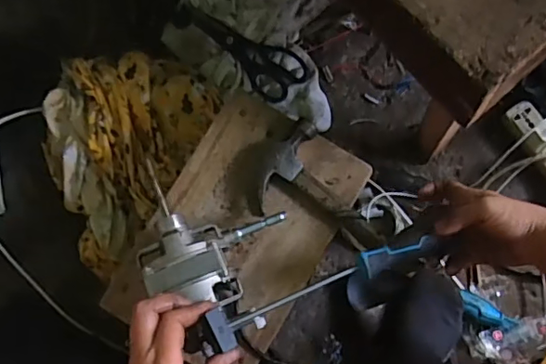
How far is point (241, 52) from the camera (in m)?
0.747
